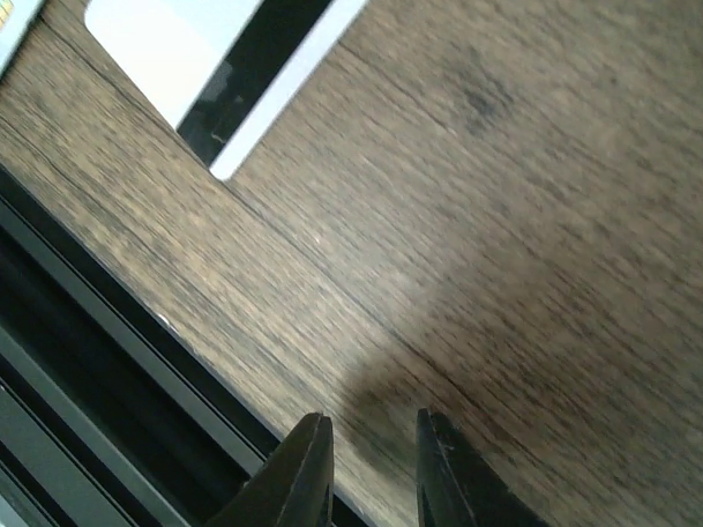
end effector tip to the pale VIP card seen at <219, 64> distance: 8.7 cm
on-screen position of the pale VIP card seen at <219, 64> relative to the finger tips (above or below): above
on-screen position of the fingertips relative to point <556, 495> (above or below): above
